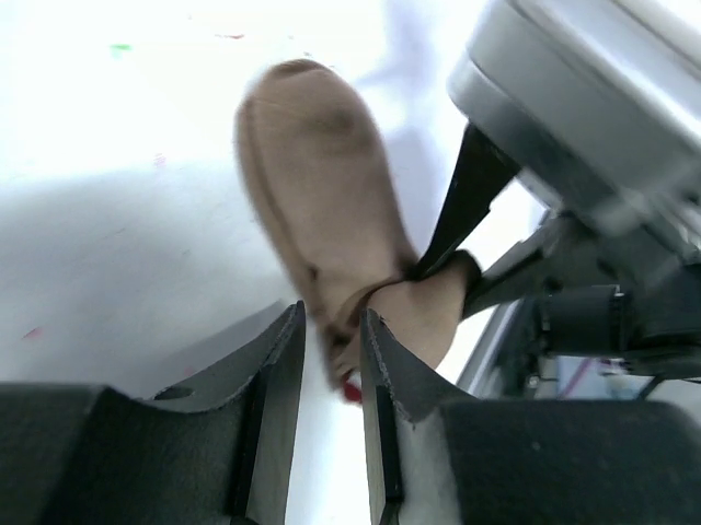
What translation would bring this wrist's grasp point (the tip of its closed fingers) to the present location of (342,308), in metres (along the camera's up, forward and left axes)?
(0.000, 0.027, -0.003)

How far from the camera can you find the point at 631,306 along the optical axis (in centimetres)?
32.9

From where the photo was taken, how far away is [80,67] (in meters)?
0.11

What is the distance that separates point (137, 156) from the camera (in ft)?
0.41

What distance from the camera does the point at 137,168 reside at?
0.12m

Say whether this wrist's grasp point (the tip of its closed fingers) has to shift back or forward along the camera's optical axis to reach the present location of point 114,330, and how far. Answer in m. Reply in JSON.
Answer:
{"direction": "back", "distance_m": 0.034}

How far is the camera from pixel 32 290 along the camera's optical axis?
101mm

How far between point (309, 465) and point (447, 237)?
107 millimetres

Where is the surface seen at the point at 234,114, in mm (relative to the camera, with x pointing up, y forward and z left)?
(54, 152, 41)

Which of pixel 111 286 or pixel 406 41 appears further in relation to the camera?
pixel 406 41

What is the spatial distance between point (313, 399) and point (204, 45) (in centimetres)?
13.7

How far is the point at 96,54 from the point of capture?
117 millimetres

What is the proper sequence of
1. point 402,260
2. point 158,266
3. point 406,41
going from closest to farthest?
point 158,266, point 402,260, point 406,41

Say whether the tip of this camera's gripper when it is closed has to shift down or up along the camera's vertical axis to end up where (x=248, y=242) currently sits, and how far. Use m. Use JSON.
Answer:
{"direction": "up", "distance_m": 0.026}

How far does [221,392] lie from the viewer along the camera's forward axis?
0.07 m

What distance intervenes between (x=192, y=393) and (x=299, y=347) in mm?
62

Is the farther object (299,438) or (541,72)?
(299,438)

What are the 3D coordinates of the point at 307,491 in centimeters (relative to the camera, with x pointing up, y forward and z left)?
(-8.9, 16.8, 1.6)

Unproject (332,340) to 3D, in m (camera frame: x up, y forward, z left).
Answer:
(-0.031, 0.176, 0.007)

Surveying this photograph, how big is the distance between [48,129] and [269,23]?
98 mm

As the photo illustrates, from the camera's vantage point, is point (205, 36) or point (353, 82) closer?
point (205, 36)

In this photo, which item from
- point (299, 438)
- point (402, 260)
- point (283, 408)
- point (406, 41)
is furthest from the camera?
point (406, 41)

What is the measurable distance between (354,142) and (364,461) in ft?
0.48

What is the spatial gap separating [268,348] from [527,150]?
8.6 cm

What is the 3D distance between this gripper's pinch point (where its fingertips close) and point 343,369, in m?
0.04

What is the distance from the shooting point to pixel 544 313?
37.8 centimetres

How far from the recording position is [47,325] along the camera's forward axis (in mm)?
104
